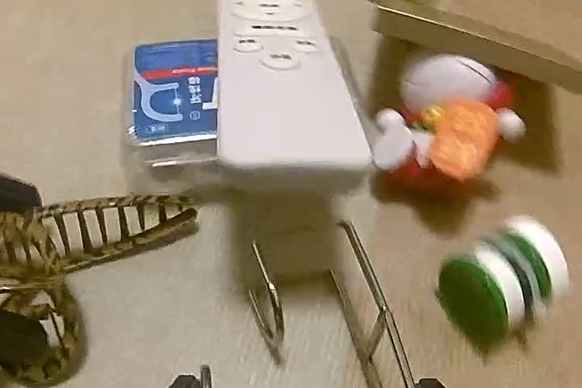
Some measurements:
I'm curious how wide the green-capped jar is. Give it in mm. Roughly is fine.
28 mm
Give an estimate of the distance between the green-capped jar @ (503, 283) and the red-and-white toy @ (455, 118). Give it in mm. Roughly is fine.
55 mm
